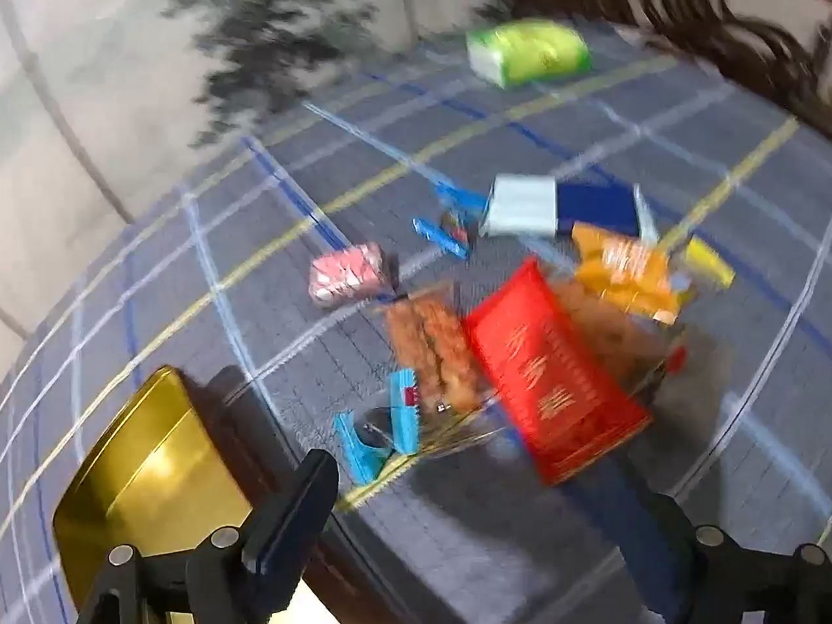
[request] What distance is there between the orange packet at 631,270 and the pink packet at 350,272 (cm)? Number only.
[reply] 17.3
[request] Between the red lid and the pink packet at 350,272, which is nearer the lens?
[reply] red lid
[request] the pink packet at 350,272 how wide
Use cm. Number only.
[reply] 3.4
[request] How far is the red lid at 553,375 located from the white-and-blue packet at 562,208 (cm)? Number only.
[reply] 13.7
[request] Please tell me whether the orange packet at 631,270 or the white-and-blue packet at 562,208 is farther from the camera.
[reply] white-and-blue packet
